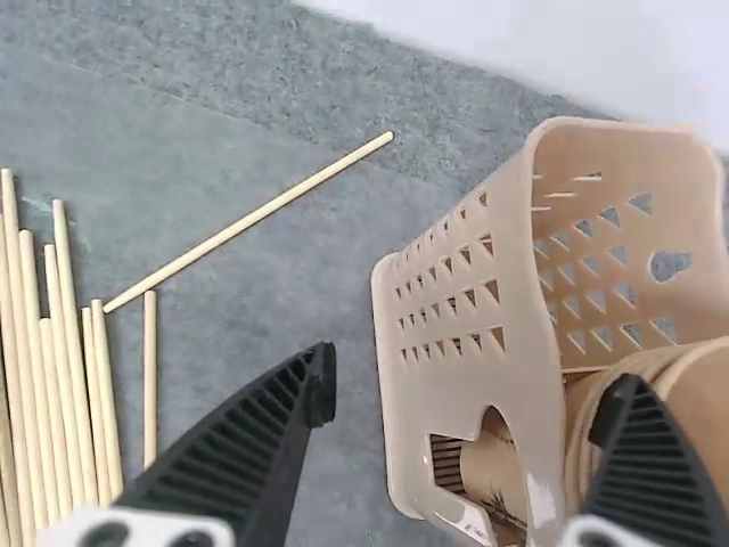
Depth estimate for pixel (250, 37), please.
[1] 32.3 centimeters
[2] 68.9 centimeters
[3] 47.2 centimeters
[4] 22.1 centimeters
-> 1
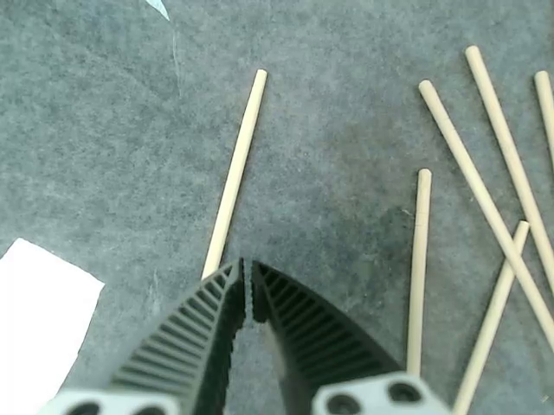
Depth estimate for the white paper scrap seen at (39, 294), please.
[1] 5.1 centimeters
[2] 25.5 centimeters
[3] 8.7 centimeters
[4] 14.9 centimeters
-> 4
